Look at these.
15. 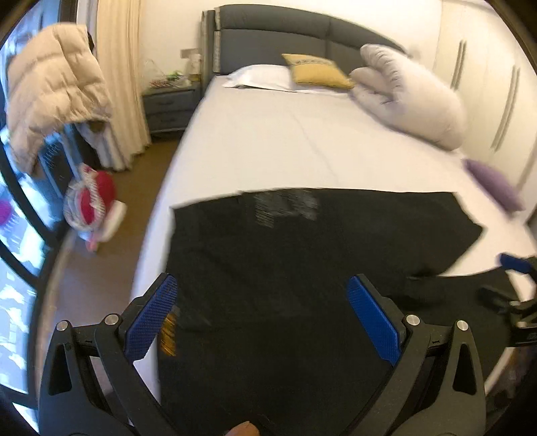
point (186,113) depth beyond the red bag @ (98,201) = 71.5 centimetres
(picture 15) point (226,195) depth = 28.2 centimetres
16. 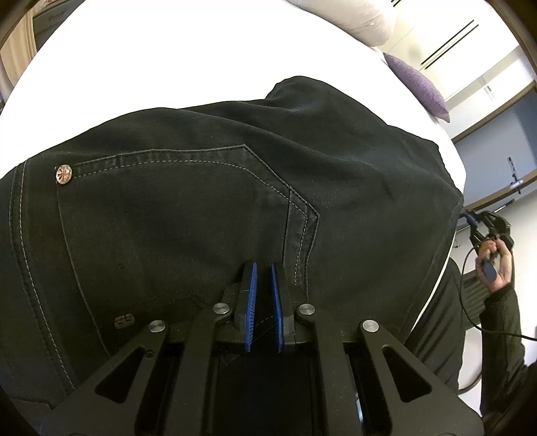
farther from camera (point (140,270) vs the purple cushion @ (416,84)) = the purple cushion @ (416,84)
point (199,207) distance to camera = 13.6 centimetres
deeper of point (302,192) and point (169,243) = point (302,192)
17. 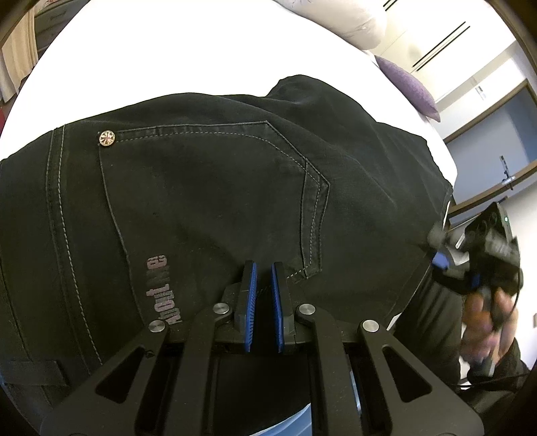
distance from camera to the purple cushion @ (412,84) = 77.2 centimetres
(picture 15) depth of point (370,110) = 83.5 centimetres
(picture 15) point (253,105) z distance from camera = 63.7 centimetres
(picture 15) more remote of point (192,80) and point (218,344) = point (192,80)
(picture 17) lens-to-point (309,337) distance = 6.9 centimetres
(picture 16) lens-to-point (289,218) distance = 15.5 centimetres
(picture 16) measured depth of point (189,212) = 13.3 centimetres
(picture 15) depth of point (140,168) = 125.3 centimetres
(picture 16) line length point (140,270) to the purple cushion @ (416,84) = 130.4 centimetres
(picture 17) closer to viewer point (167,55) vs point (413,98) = point (167,55)
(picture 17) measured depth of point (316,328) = 6.8 centimetres
